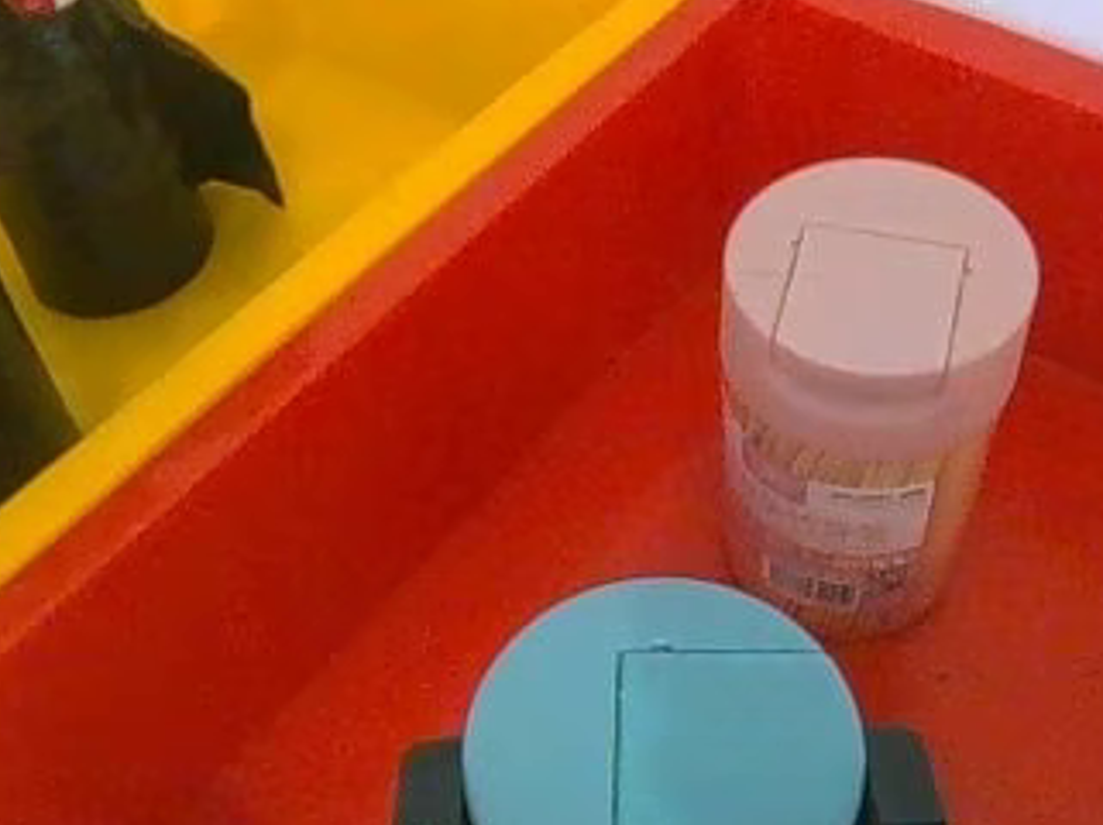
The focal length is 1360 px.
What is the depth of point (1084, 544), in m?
0.276
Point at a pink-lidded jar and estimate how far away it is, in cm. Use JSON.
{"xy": [884, 280], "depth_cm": 21.3}
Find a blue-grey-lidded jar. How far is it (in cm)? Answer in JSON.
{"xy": [661, 737], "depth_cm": 15.1}
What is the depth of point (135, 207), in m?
0.307
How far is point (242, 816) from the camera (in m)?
0.249
